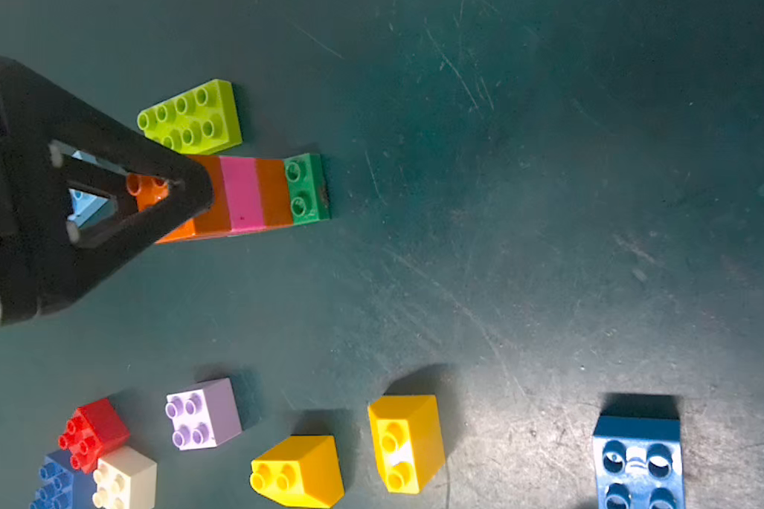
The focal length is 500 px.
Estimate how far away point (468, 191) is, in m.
0.23
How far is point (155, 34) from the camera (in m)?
0.30
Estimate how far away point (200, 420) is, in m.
0.29
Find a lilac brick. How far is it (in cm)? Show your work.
Pixel: (202, 413)
Opposite edges: (172, 423), (235, 407)
Span in pixels = √((235 - 172)² + (423 - 407)²) = 65 px
Actual span ≈ 3.7 cm
Depth = focal length × actual span / span in pixels = 500 × 3.7 / 65 = 28.5 cm
